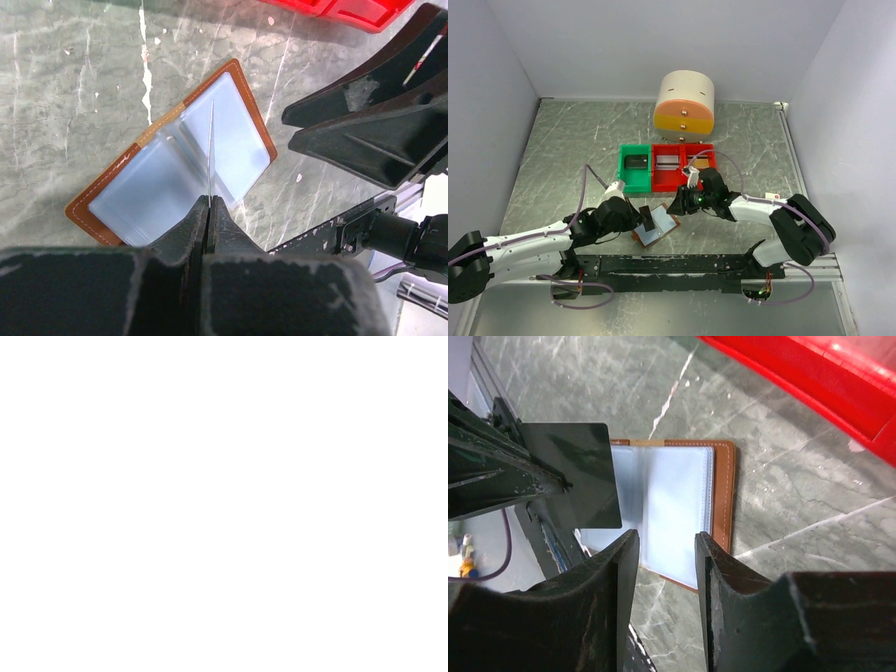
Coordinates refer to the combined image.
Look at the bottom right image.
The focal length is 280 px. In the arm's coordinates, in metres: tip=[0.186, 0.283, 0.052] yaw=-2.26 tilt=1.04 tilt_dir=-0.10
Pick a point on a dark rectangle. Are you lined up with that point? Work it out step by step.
Dark rectangle: pixel (577, 476)
Where the gripper would land, going straight down: (707, 526)
Error right in the picture ≈ -0.076 m
Error up in the picture ≈ 0.031 m
Picture right, in the arm's axes = (cos(yaw), sin(yaw)) = (cos(-2.26), sin(-2.26)) = (-0.636, -0.772)
Picture up, in the arm's axes = (-sin(yaw), cos(yaw)) = (0.772, -0.636)
Move = error right × picture right + error up × picture up = -0.076 × (-0.636, -0.772) + 0.031 × (0.772, -0.636) = (0.072, 0.039) m
Target = tip + move = (0.186, 0.283) + (0.072, 0.039) = (0.258, 0.322) m
Length of the move = √(0.072² + 0.039²) = 0.082 m
Lined up (within 0.02 m)? 0.082 ≥ 0.02, so no
